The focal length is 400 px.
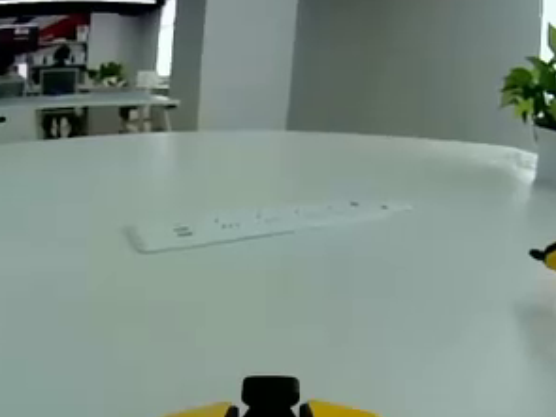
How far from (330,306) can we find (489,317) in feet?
0.341

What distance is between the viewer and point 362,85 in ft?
9.752

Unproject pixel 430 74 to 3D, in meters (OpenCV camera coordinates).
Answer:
(1.027, -0.896, 2.437)

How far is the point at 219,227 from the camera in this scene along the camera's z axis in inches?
12.60

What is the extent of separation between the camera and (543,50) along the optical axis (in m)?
1.749

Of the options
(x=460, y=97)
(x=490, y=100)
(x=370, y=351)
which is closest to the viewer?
(x=370, y=351)

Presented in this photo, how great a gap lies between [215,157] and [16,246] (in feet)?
1.204

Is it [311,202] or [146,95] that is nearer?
[311,202]

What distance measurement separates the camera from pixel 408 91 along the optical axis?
2.615 m

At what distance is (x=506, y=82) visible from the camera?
0.786m

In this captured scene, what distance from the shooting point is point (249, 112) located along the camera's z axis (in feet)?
7.875

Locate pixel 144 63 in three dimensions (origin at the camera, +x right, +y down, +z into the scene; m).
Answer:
(-1.841, -2.036, 5.092)

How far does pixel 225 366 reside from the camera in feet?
0.538

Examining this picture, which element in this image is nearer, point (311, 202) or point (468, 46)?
point (311, 202)

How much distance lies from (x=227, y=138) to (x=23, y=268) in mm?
586

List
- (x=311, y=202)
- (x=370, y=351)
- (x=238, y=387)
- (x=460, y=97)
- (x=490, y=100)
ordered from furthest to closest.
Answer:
(x=460, y=97), (x=490, y=100), (x=311, y=202), (x=370, y=351), (x=238, y=387)

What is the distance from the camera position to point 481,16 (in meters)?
2.042

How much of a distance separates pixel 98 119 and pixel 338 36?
2.242 meters

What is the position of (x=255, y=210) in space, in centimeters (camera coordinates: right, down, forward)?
(-2.1, 0.2, 37.0)

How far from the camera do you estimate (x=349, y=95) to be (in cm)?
310.5

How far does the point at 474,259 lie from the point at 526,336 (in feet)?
0.375

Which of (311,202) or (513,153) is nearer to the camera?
(311,202)

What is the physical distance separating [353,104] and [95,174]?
9.447ft
